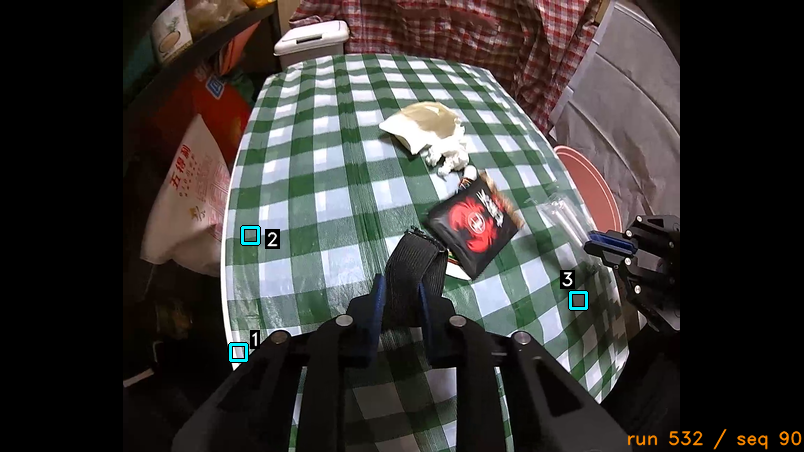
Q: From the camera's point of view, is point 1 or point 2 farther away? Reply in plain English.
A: Point 2, by depth.
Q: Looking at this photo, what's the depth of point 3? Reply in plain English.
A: About 17.4 centimetres from the camera.
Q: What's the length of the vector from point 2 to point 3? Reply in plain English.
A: 35.5 centimetres
